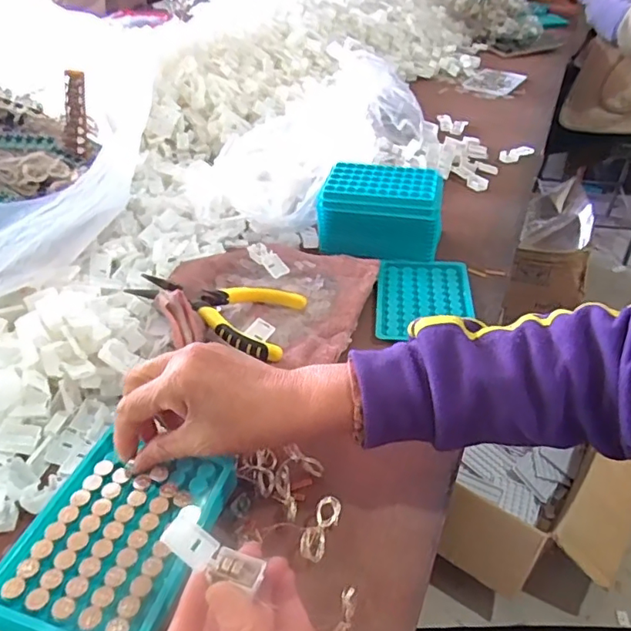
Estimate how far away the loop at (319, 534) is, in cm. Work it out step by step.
Edge pixels: (334, 496), (305, 560)
Physical span across the line of sight ≈ 4.6 cm
Span in pixels = sqrt((334 - 305)^2 + (560 - 496)^2) = 70 px
Focal length ≈ 540 px
Distance from the camera = focal length * physical span / span in pixels = 540 * 4.6 / 70 = 35.5 cm
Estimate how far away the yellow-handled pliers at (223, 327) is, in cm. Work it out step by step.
Edge pixels: (126, 289), (280, 361)
Physical span across the line of sight ≈ 15.7 cm
Span in pixels = sqrt((280 - 126)^2 + (361 - 289)^2) = 170 px
Distance from the camera = focal length * physical span / span in pixels = 540 * 15.7 / 170 = 49.9 cm
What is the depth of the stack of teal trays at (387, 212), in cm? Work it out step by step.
Edge pixels: (316, 212), (441, 212)
Physical span across the line of sight ≈ 14.3 cm
Span in pixels = 441 - 316 = 125 px
Distance from the camera = focal length * physical span / span in pixels = 540 * 14.3 / 125 = 61.8 cm
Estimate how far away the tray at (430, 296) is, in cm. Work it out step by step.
Edge pixels: (375, 301), (473, 301)
Physical span across the line of sight ≈ 10.0 cm
Span in pixels = 473 - 375 = 98 px
Distance from the camera = focal length * physical span / span in pixels = 540 * 10.0 / 98 = 55.1 cm
